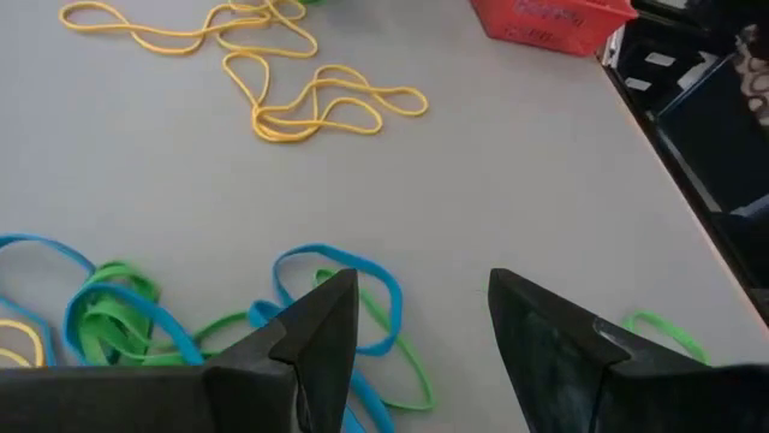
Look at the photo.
- Moving forward 20 inches along where it's aimed, does the hand stay short of the red basket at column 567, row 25?
- no
- How far do I need to slide sideways to line up with the red basket? No need to be exact.
- 6 inches to the right
- Do the fingers need to come up or go down in the wrist cam's view to aim at the red basket?
- up
